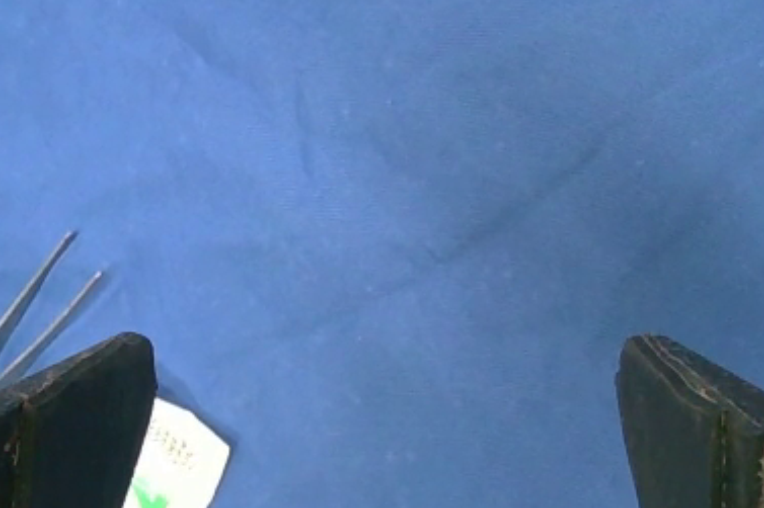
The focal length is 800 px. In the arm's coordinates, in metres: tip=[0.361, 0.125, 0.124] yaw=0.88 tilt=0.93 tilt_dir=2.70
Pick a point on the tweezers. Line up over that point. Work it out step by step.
Tweezers: pixel (1, 336)
Spot straight below the gripper: (494, 316)
Offset right in the picture ≈ -0.189 m
Offset up in the picture ≈ -0.011 m
Picture right, in the arm's axes = (cos(yaw), sin(yaw)) = (cos(0.88), sin(0.88)) = (0.637, 0.771)
Picture up, in the arm's axes = (-sin(yaw), cos(yaw)) = (-0.771, 0.637)
Move = offset right × picture right + offset up × picture up = -0.189 × (0.637, 0.771) + (-0.011) × (-0.771, 0.637) = (-0.112, -0.153) m
Target = tip + move = (0.361, 0.125) + (-0.112, -0.153) = (0.249, -0.028) m
Distance to move = √((-0.112)² + (-0.153)²) = 0.190 m
Lined up already (within 0.02 m)? 0.190 ≥ 0.02, so no
